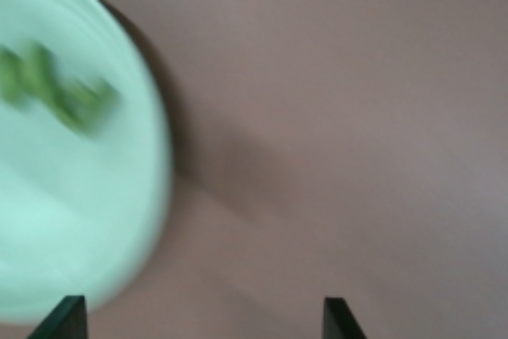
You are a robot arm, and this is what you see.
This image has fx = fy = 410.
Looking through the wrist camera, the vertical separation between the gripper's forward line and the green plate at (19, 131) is 76 mm up.
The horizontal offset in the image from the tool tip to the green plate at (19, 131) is 110 mm to the left.
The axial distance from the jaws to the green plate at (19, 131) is 72 mm.
